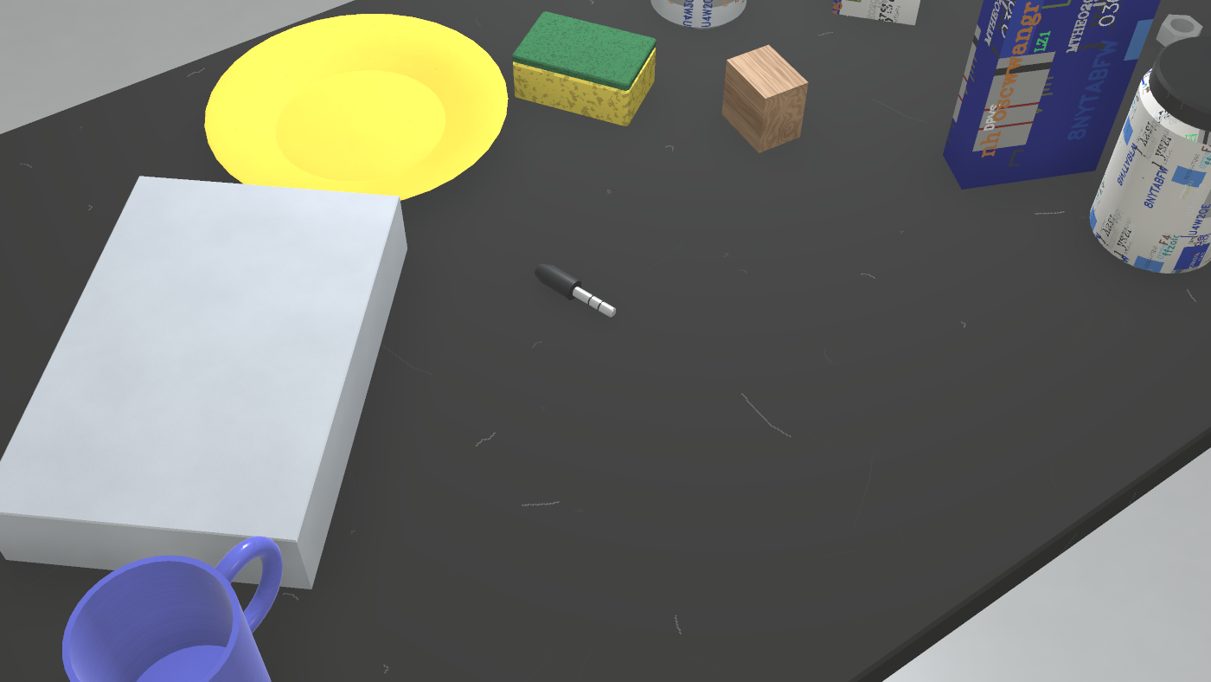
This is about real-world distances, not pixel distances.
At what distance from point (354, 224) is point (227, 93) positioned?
192mm

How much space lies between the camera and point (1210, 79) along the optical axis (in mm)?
753

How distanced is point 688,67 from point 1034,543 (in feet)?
1.42

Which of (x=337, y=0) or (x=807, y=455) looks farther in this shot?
(x=337, y=0)

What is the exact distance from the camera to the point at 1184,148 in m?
0.75

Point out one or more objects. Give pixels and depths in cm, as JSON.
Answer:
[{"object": "box", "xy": [207, 380], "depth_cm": 71.2}, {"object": "sponge", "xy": [584, 67], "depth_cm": 90.0}]

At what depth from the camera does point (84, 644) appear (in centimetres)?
58.9

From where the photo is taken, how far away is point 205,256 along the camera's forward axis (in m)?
0.77

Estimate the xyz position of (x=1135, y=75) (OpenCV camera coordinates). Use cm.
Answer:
(38.1, -19.1, 95.8)

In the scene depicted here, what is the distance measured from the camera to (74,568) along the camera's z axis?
2.265 ft

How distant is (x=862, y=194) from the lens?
87.6 cm

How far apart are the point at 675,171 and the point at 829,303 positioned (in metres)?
0.15

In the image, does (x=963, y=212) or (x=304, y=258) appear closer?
(x=304, y=258)

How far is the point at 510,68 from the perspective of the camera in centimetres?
95.9

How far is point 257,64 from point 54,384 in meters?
0.32

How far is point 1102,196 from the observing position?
0.83 m

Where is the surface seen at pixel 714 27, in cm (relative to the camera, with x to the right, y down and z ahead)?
(8.1, -23.3, 98.9)

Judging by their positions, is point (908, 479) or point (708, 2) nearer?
point (908, 479)
